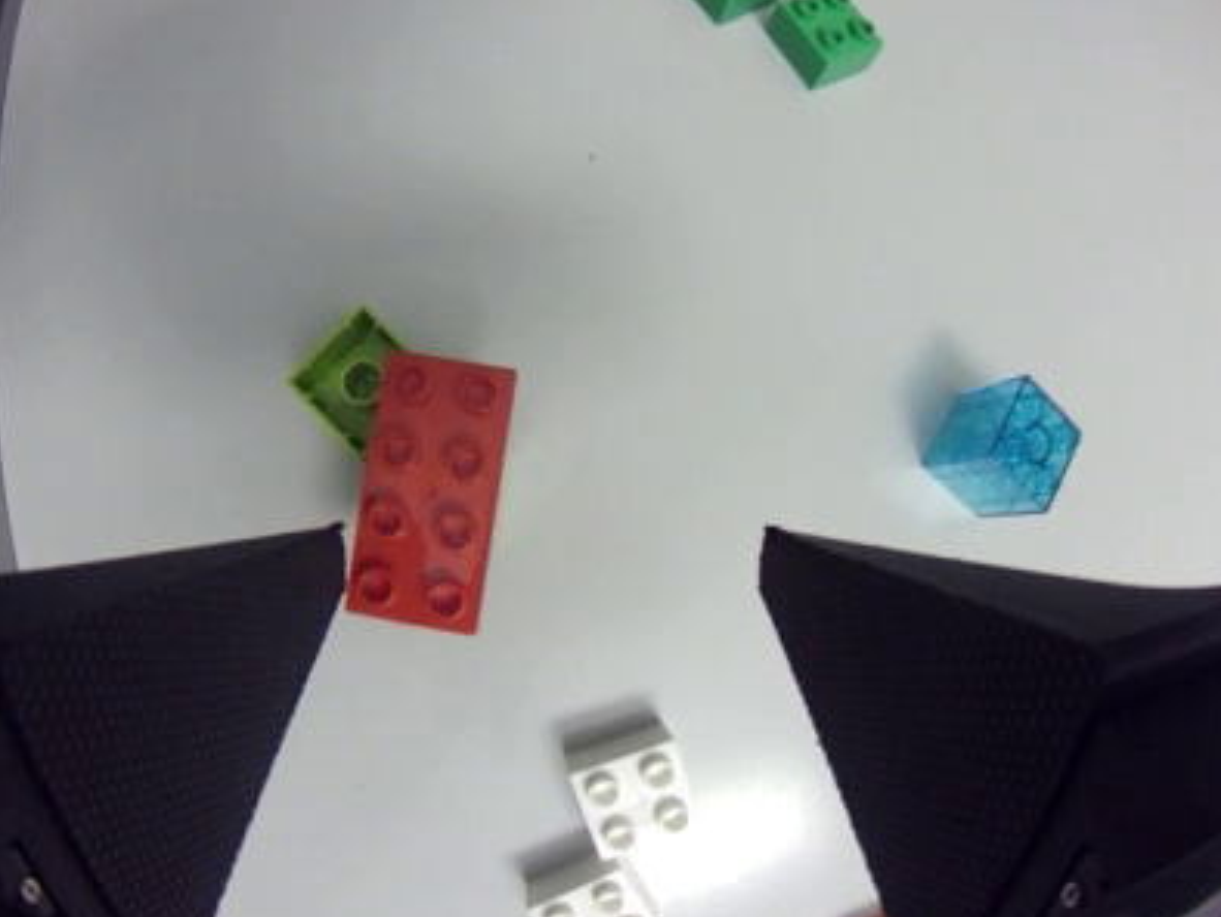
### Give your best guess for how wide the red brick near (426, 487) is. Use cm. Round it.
3 centimeters

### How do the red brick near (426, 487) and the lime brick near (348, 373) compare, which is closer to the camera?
The red brick

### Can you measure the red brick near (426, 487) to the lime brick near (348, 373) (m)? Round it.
0.05 meters

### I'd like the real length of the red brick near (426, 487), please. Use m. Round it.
0.06 meters

